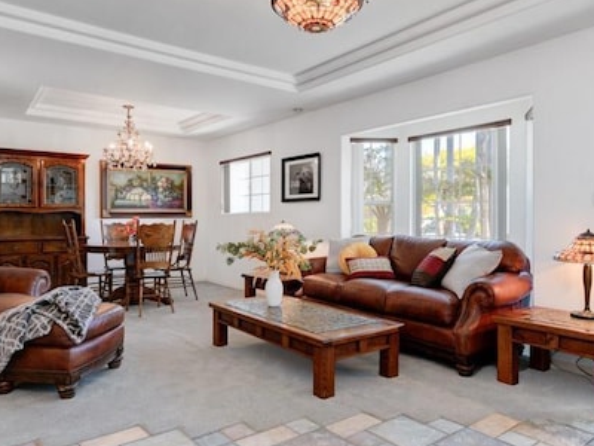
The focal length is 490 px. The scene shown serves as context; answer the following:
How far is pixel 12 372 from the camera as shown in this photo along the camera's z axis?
3.02 meters

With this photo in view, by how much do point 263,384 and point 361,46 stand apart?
2901 mm

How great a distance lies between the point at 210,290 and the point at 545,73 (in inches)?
207

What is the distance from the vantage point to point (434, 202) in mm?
5474

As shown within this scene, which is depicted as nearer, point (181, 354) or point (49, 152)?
point (181, 354)

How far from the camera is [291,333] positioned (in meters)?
3.22

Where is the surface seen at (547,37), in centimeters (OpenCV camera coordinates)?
(187, -138, 367)

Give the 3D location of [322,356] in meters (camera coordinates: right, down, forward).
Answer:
(0.16, 0.81, 2.98)

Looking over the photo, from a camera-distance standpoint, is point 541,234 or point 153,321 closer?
point 541,234

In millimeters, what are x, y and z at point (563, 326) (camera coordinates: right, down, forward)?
(1622, 629, 2964)

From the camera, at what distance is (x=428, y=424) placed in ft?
8.54

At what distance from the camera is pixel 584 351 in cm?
285

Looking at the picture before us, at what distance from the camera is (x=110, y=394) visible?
3.06 meters

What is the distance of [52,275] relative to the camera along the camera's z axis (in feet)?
21.5

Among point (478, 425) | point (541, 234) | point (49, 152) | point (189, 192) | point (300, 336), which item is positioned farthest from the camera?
point (189, 192)

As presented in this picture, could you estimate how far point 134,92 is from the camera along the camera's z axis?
17.7ft

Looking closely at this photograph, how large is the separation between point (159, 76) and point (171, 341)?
8.15 ft

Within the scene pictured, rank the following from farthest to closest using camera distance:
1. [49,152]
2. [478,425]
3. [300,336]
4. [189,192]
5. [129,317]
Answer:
[189,192], [49,152], [129,317], [300,336], [478,425]

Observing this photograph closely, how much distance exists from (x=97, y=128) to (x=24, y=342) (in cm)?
496

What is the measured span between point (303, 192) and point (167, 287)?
2.05 metres

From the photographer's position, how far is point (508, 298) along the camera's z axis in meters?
3.60

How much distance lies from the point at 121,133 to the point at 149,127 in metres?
0.81

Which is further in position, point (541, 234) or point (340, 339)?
point (541, 234)
